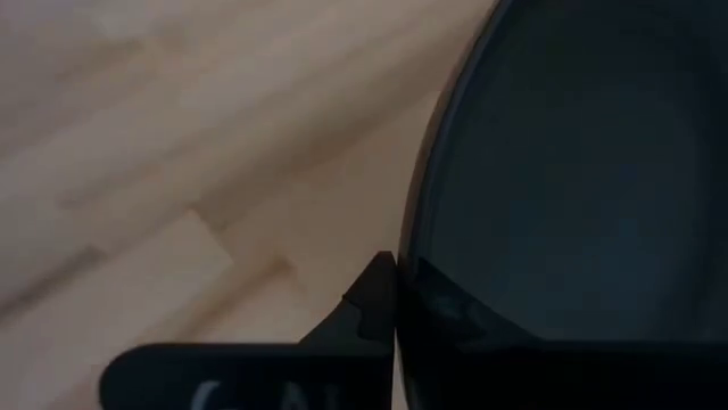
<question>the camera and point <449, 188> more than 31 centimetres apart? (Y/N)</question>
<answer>N</answer>
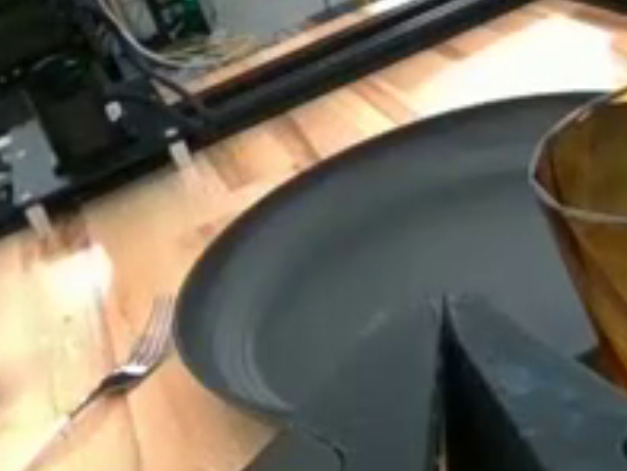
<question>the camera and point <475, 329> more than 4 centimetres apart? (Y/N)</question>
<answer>Y</answer>
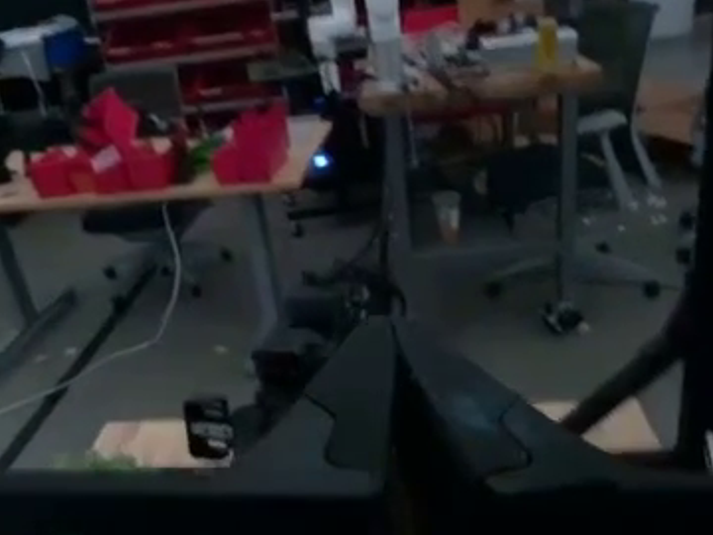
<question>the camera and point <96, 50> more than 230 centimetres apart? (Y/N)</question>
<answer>Y</answer>
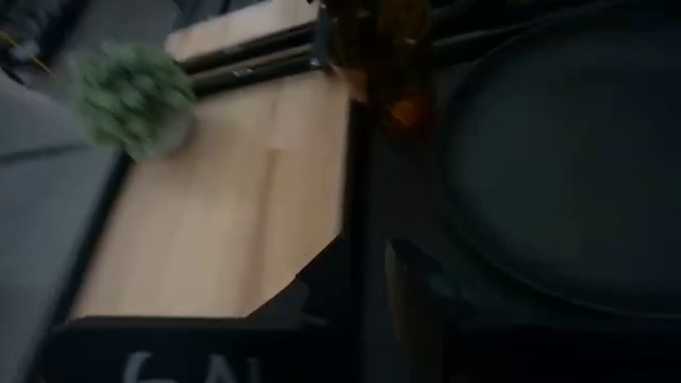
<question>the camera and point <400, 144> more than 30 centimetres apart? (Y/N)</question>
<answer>Y</answer>
